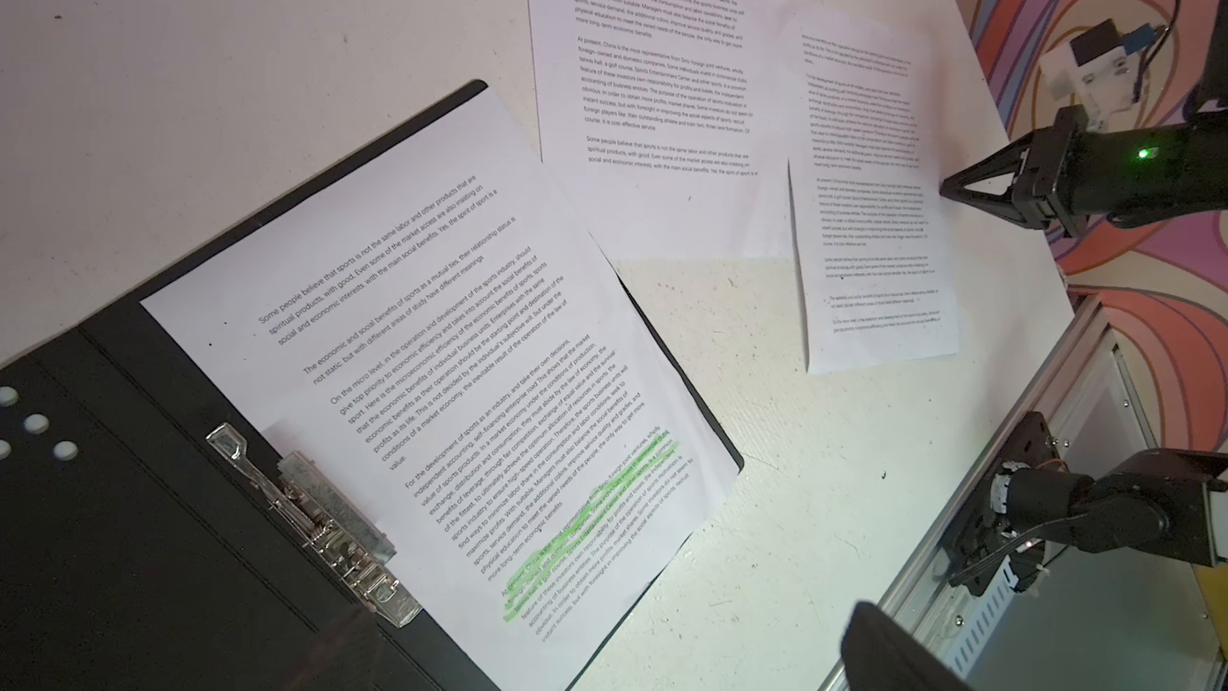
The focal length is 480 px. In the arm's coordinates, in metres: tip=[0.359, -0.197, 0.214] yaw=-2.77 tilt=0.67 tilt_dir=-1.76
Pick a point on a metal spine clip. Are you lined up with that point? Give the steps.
Metal spine clip: pixel (316, 518)
Going straight down, the gripper lands at: (462, 493)
Error right in the picture ≈ -0.073 m
Error up in the picture ≈ -0.008 m
Picture right, in the arm's axes = (cos(yaw), sin(yaw)) = (cos(-2.77), sin(-2.77)) = (-0.932, -0.363)
Picture up, in the arm's axes = (-sin(yaw), cos(yaw)) = (0.363, -0.932)
Move = error right · picture right + error up · picture up = -0.073 · (-0.932, -0.363) + (-0.008) · (0.363, -0.932) = (0.065, 0.034) m
New position = tip + move = (0.359, -0.197) + (0.065, 0.034) = (0.424, -0.163) m
Distance to move = √(0.065² + 0.034²) = 0.073 m
Lined up (within 0.02 m)? 0.073 ≥ 0.02, so no
